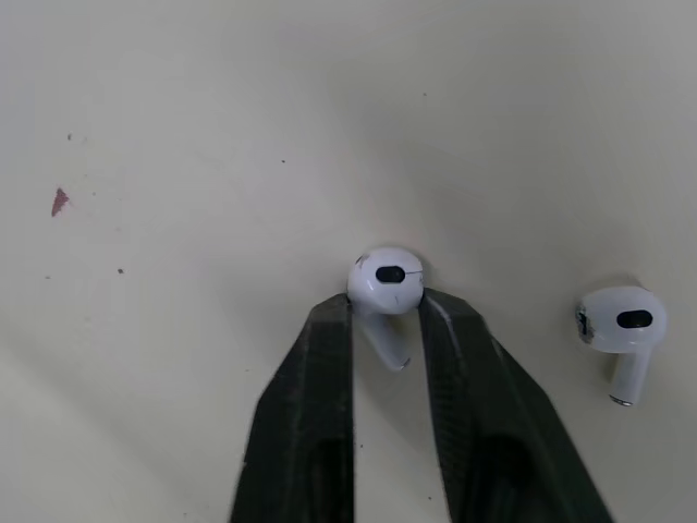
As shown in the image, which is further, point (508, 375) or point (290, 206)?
point (290, 206)

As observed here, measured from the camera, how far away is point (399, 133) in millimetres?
94

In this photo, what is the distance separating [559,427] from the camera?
0.213 ft

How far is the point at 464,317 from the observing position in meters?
0.078

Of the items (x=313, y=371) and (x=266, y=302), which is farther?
(x=266, y=302)

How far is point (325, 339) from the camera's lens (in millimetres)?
75

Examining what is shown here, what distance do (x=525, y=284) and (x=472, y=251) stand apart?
0.015 meters

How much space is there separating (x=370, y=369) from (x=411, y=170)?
1.96 inches

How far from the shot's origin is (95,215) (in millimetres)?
108

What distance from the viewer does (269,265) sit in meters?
0.104

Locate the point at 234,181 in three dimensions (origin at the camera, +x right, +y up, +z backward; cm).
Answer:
(-2.7, 1.9, -10.0)

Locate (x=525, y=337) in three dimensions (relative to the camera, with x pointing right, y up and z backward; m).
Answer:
(0.043, -0.018, -0.103)

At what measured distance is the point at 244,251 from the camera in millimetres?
104

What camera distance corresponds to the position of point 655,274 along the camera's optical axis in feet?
0.316

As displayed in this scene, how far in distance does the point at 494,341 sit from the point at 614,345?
39 mm

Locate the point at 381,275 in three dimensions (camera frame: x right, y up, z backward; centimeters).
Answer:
(0.7, -0.3, -9.5)

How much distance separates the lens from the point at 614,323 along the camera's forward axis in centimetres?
9.2

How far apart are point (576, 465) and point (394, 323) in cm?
4.9

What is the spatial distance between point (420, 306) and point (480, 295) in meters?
0.016

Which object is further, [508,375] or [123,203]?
[123,203]
